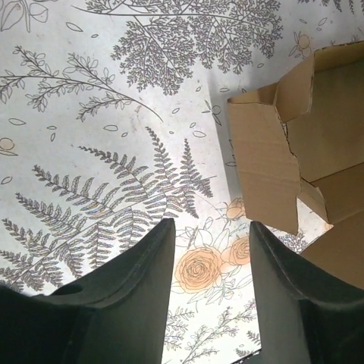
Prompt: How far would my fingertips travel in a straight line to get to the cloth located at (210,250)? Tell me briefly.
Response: The fingertips are 11.8 cm from the cloth located at (210,250).

